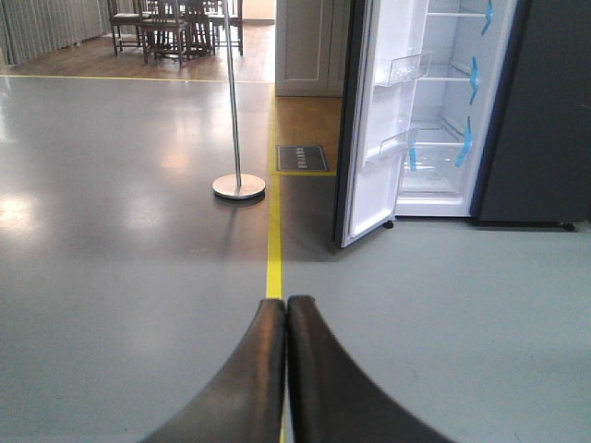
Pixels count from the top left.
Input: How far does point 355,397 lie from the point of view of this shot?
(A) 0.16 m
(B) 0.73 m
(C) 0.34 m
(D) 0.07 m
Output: D
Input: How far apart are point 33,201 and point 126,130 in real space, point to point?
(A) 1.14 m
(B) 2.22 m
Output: A
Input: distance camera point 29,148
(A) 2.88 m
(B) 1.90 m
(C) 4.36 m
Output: A
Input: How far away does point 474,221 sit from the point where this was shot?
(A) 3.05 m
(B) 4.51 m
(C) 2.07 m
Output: C
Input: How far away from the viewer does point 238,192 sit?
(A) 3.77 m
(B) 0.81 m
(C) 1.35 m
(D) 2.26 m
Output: D
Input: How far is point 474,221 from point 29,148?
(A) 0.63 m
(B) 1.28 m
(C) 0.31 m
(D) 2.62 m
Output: D
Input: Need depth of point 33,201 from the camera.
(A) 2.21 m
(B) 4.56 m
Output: A
